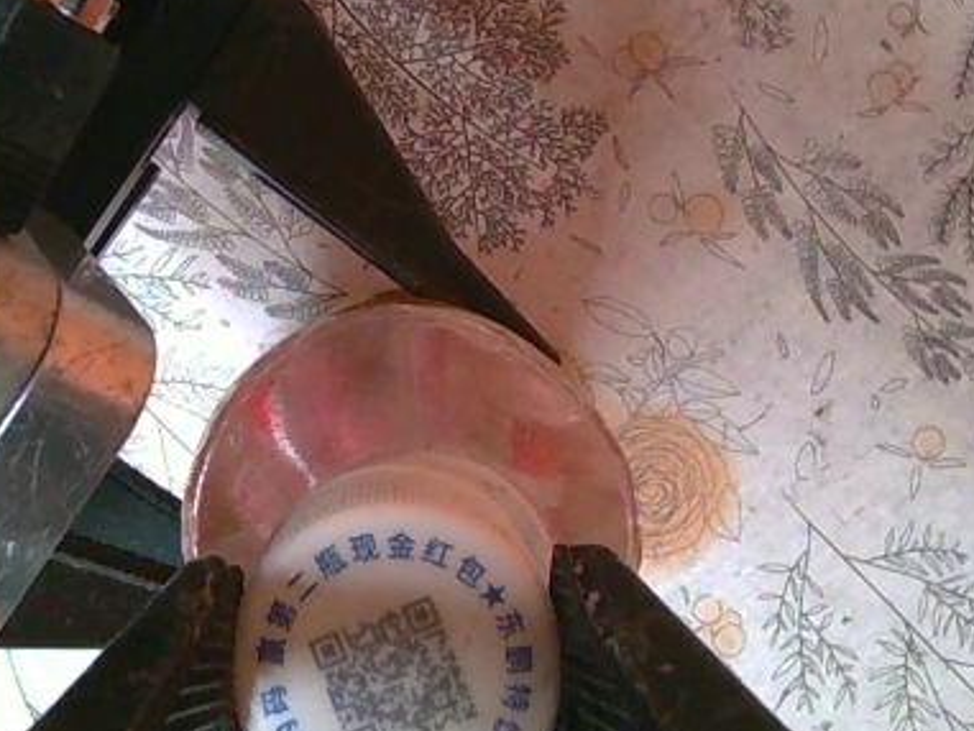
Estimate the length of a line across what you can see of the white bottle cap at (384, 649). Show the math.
Real size ≈ 2.8 cm
Opposite edges: (237, 661), (556, 636)
Size in the image = sqrt((556 - 237)^2 + (661 - 636)^2) = 320 px
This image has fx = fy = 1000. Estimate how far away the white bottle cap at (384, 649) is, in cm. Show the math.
Depth = focal length * real size / size in the image = 1000 * 2.8 / 320 = 8.8 cm
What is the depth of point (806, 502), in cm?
27.5
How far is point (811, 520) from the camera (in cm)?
27.5
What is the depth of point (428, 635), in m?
0.086
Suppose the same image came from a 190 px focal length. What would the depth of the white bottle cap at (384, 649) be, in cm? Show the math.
Depth = focal length * real size / size in the image = 190 * 2.8 / 320 = 1.7 cm
